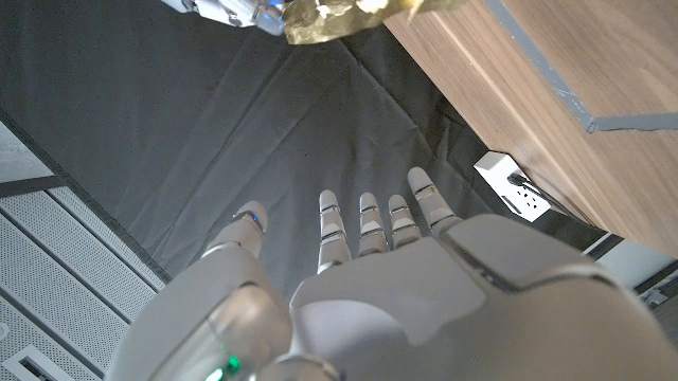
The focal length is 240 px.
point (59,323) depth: 98.5 centimeters.
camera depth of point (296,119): 54.7 centimeters.
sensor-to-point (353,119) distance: 54.5 centimeters.
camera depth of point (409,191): 56.0 centimeters.
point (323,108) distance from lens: 54.2 centimeters.
